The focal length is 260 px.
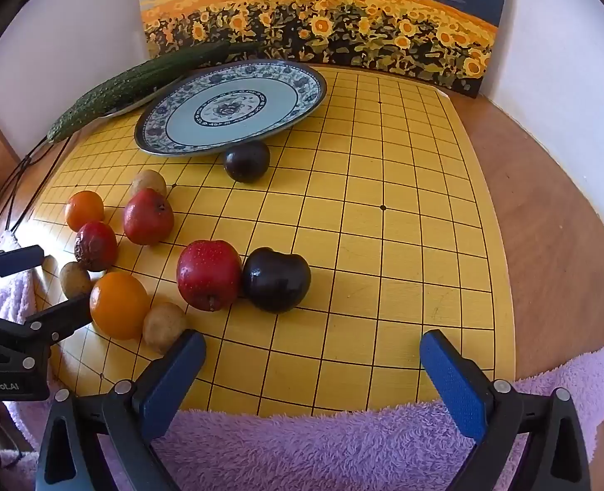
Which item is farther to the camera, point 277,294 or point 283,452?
point 277,294

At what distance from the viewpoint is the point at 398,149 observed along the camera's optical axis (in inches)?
6.87

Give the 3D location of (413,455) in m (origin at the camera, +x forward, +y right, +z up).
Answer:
(0.069, 0.043, -0.083)

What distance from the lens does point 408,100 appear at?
0.217 m

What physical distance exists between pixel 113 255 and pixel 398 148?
0.695ft

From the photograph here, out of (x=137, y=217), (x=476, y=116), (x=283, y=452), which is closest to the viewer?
(x=283, y=452)

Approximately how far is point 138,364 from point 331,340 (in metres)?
0.102

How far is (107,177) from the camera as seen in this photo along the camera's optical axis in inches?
6.98

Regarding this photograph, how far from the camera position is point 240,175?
0.149m

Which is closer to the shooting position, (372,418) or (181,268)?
(372,418)

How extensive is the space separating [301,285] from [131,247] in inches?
4.61

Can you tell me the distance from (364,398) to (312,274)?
0.213ft

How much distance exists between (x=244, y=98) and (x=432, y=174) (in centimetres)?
17.9

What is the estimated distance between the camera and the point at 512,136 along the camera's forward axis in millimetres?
207

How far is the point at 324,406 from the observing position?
0.311 feet

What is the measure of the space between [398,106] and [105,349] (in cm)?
30.0

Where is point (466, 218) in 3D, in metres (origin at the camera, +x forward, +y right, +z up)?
(0.142, 0.107, 0.019)

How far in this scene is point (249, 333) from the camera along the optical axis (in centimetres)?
11.3

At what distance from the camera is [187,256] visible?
102 mm

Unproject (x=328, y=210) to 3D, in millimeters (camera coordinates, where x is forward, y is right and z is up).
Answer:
(146, 15, 20)

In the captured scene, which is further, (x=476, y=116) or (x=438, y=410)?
(x=476, y=116)

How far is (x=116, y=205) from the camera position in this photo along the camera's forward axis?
0.158 metres

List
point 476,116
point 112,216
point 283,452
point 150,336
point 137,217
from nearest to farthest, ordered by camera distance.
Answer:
point 283,452 → point 150,336 → point 137,217 → point 112,216 → point 476,116
